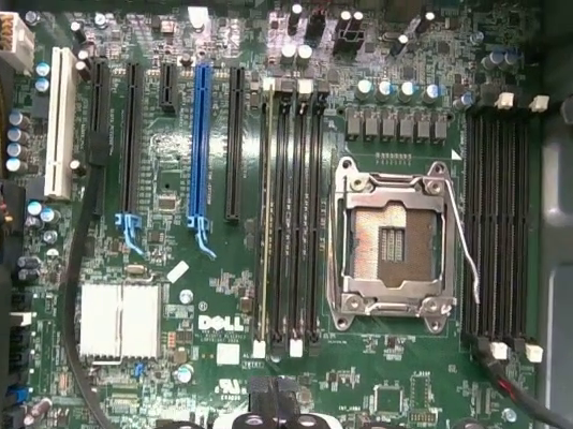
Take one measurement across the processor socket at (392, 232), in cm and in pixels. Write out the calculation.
Real size ≈ 8.3 cm
Opposite edges: (391, 316), (394, 175)
Size in the image = √((394 - 391)² + (316 - 175)²) = 141 px
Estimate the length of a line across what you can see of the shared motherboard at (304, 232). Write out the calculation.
Real size ≈ 31.0 cm
Opposite edges: (25, 235), (537, 231)
Size in the image = √((537 - 25)² + (235 - 231)²) = 512 px
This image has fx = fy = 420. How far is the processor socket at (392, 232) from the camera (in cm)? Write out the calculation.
Distance = focal length × real size / size in the image = 420 × 8.3 / 141 = 24.7 cm
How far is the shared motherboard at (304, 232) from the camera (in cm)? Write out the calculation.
Distance = focal length × real size / size in the image = 420 × 31.0 / 512 = 25.4 cm
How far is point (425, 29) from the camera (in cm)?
25.4
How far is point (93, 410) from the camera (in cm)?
24.1
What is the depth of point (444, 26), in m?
0.259
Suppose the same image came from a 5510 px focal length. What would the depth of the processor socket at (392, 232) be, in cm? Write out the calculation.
Distance = focal length × real size / size in the image = 5510 × 8.3 / 141 = 324.3 cm
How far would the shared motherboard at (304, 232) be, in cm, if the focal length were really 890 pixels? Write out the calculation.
Distance = focal length × real size / size in the image = 890 × 31.0 / 512 = 53.9 cm
